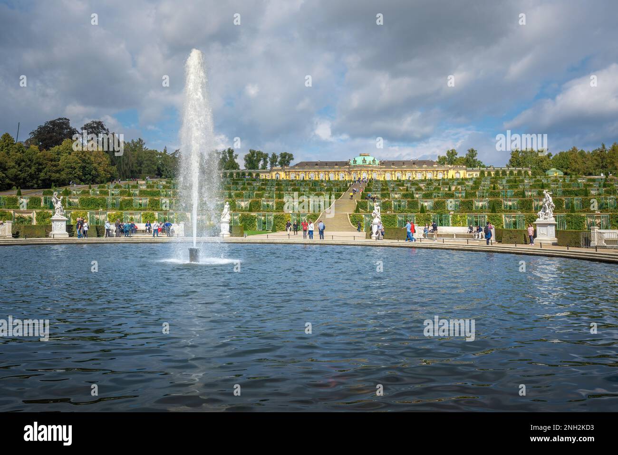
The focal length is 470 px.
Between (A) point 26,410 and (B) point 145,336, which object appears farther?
(B) point 145,336

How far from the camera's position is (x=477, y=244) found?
36.4 metres

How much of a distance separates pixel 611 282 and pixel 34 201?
2573 inches

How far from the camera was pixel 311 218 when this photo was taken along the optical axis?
58719 mm

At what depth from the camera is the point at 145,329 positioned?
1117cm

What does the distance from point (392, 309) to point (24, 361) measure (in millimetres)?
9061

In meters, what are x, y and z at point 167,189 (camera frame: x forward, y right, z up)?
(69.19, -21.04, 5.59)

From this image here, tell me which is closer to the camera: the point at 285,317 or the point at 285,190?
the point at 285,317

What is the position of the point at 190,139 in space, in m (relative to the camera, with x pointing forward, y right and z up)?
(30.11, -7.68, 5.72)

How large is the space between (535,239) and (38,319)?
35.8 m

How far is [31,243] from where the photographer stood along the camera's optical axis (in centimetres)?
3781

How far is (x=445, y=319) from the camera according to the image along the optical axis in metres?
12.1

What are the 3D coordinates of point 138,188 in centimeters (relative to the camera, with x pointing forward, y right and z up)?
(7531, -2767, 631)

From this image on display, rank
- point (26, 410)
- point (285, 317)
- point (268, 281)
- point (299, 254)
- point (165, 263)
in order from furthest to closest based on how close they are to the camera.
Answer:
point (299, 254), point (165, 263), point (268, 281), point (285, 317), point (26, 410)

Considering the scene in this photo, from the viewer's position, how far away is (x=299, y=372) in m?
8.20

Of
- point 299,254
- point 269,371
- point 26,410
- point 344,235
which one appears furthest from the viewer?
point 344,235

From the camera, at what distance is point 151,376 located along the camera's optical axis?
8.06m

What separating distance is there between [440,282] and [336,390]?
38.7 ft

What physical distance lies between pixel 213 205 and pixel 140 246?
32856mm

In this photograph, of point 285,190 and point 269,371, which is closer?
point 269,371

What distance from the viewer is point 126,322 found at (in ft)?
38.8

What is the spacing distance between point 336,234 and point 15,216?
38979 millimetres

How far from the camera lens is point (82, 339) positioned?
33.7 ft
